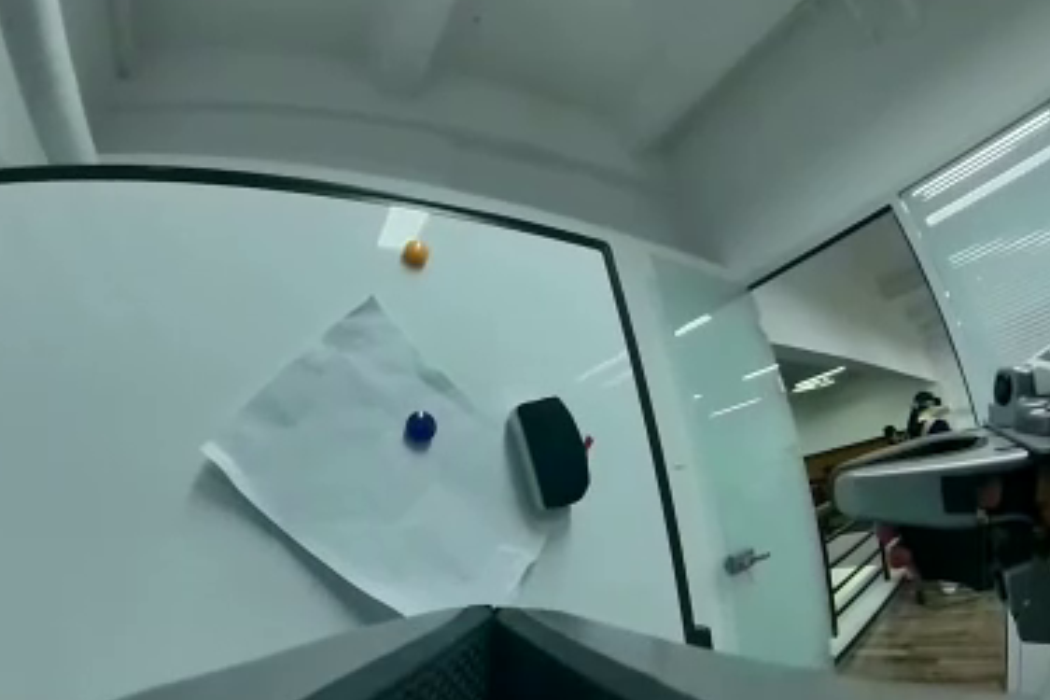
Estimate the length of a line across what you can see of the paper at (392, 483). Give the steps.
Physical size: about 20.5 cm
Opposite edges: (321, 562), (466, 403)
Size in the image = sqrt((466 - 321)^2 + (562 - 403)^2) = 215 px
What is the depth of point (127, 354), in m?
0.295
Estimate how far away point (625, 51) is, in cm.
177.3
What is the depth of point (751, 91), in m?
1.891
